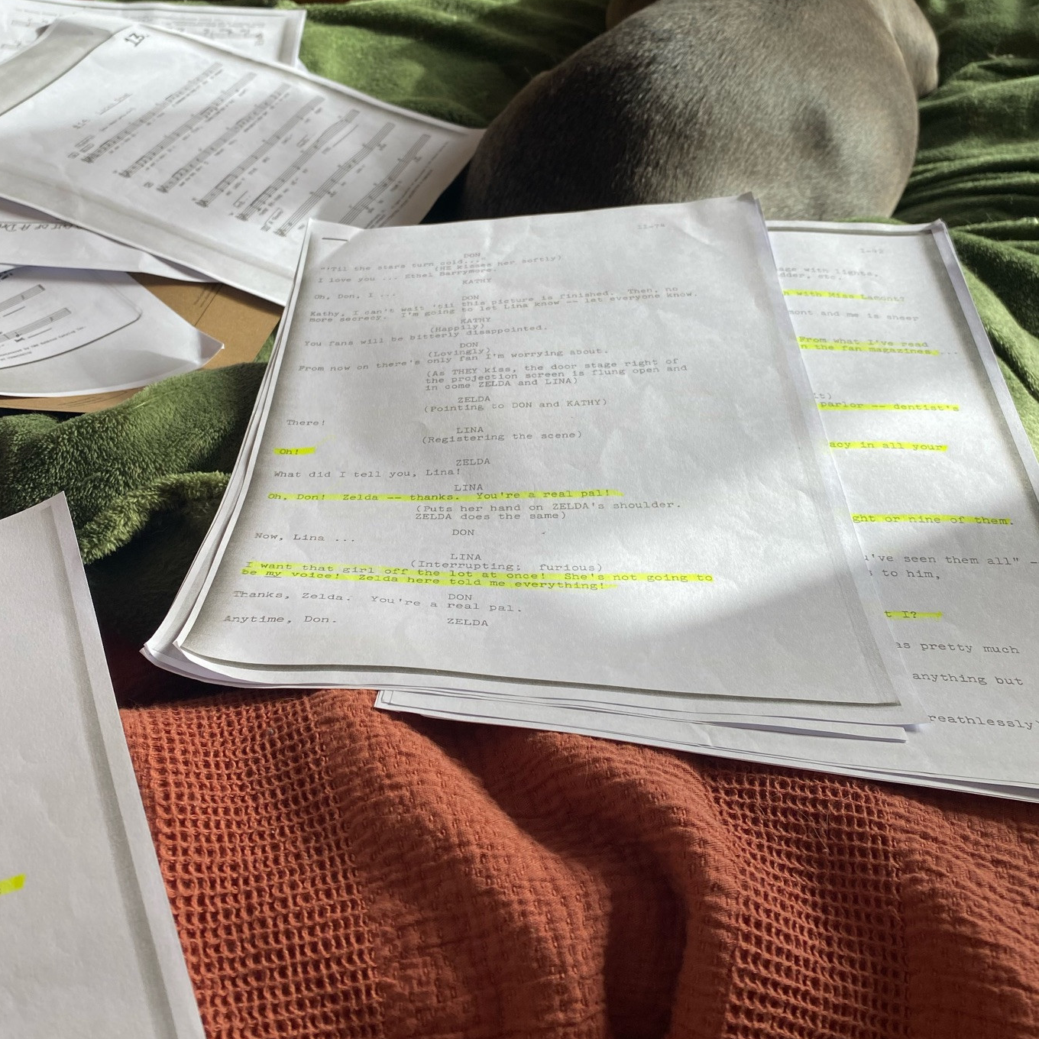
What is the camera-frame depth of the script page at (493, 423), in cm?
44.8
